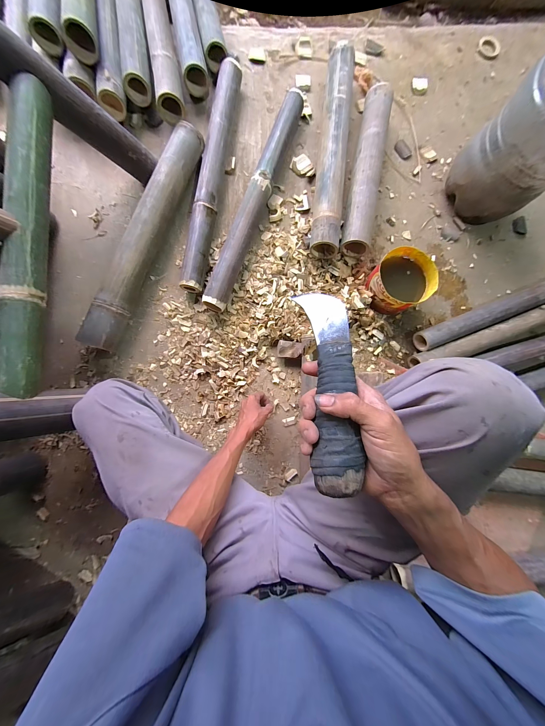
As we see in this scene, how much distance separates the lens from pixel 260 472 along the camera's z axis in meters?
0.62

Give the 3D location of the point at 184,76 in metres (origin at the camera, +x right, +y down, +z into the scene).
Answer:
(-0.219, -0.716, 0.595)

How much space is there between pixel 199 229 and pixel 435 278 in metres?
0.60

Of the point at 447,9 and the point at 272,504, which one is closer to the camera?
the point at 272,504

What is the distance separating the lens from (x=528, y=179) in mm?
557

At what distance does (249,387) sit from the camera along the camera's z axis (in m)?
0.64

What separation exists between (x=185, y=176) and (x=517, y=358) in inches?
38.73

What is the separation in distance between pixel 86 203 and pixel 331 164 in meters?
0.64

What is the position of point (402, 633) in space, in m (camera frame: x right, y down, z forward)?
(0.113, 0.234, 0.206)

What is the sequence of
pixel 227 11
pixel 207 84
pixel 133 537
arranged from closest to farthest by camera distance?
pixel 133 537, pixel 207 84, pixel 227 11

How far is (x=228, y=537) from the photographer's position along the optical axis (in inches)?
14.62

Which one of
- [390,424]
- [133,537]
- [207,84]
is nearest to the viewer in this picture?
[390,424]

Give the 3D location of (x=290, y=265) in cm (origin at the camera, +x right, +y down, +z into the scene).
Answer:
(4.8, -26.3, 64.4)

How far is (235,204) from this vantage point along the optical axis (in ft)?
2.18

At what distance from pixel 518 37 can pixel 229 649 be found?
1675 millimetres

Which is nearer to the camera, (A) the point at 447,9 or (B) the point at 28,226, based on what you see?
(B) the point at 28,226

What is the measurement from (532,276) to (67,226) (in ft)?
4.30

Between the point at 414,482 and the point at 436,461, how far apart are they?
44mm

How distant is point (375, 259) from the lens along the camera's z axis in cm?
69.3

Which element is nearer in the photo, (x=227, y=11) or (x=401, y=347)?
(x=401, y=347)

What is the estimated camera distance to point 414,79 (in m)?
0.74

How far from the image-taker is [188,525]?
0.32 meters

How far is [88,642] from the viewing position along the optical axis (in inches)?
6.85
